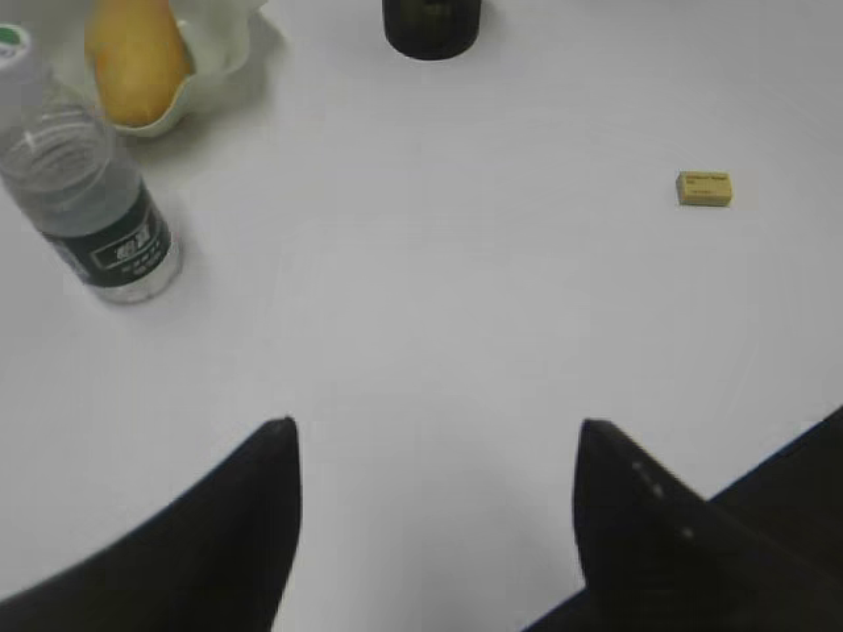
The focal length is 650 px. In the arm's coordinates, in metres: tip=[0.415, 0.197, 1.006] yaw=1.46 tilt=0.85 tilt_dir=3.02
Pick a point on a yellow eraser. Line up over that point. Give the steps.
Yellow eraser: pixel (701, 187)
Spot straight below the gripper: (421, 581)
Gap right in the picture ≈ 0.184 m
Gap up in the picture ≈ 0.243 m
Picture right, in the arm's axes = (cos(yaw), sin(yaw)) = (cos(1.46), sin(1.46)) = (0.111, 0.994)
Picture up, in the arm's axes = (-sin(yaw), cos(yaw)) = (-0.994, 0.111)
Move = gap right × picture right + gap up × picture up = 0.184 × (0.111, 0.994) + 0.243 × (-0.994, 0.111) = (-0.221, 0.210) m
Target = tip + move = (0.415, 0.197) + (-0.221, 0.210) = (0.194, 0.407) m
Length of the move = √((-0.221)² + 0.210²) = 0.305 m
Lined up before moving (within 0.02 m)? 0.305 ≥ 0.02, so no
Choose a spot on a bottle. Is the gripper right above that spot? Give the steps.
Bottle: pixel (69, 171)
Spot straight below the gripper: (421, 581)
Gap right in the picture ≈ -0.172 m
Gap up in the picture ≈ 0.171 m
Picture right, in the arm's axes = (cos(yaw), sin(yaw)) = (cos(1.46), sin(1.46)) = (0.111, 0.994)
Picture up, in the arm's axes = (-sin(yaw), cos(yaw)) = (-0.994, 0.111)
Move = gap right × picture right + gap up × picture up = -0.172 × (0.111, 0.994) + 0.171 × (-0.994, 0.111) = (-0.189, -0.152) m
Target = tip + move = (0.415, 0.197) + (-0.189, -0.152) = (0.226, 0.045) m
Length of the move = √((-0.189)² + (-0.152)²) = 0.243 m
Lined up (within 0.02 m)? 0.243 ≥ 0.02, so no
